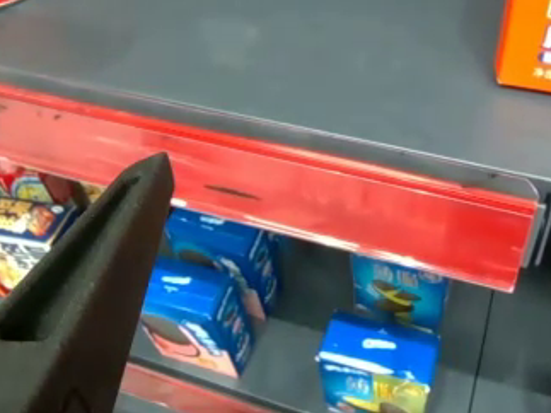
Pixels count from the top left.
Depth to pixel [459, 214], please. The estimated depth of pixel [459, 214] from the camera is 8.5in.
Depth to pixel [186, 123], please. The estimated depth of pixel [186, 123] from the camera is 10.3in.
Depth to pixel [237, 205], please. The estimated depth of pixel [237, 205] from the camera is 10.5in.
Depth to pixel [471, 48], please. The estimated depth of pixel [471, 48] from the camera is 10.1in.
Depth to pixel [193, 299], please. The estimated depth of pixel [193, 299] from the camera is 23.4in.
Depth to pixel [313, 328], please. The estimated depth of pixel [313, 328] from the camera is 26.4in.
Distance of pixel [471, 48] relative to pixel [193, 299]? Pixel [471, 48] lies at a distance from pixel [193, 299] of about 16.4in.
what is distance of pixel [543, 103] to the camera Looking through the camera, pixel [543, 103] is about 8.9in away.
